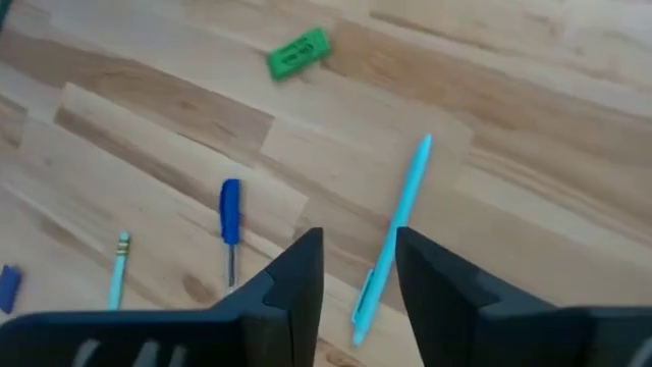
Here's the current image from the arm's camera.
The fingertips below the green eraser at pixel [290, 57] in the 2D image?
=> Yes.
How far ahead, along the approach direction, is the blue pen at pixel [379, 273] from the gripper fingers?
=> About 0.092 m along the axis.
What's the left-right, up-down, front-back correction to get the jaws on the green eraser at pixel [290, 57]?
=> The move is 0.041 m to the left, 0.058 m up and 0.165 m forward.
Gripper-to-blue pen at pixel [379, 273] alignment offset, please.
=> It needs 0.021 m to the right and 0.080 m down.
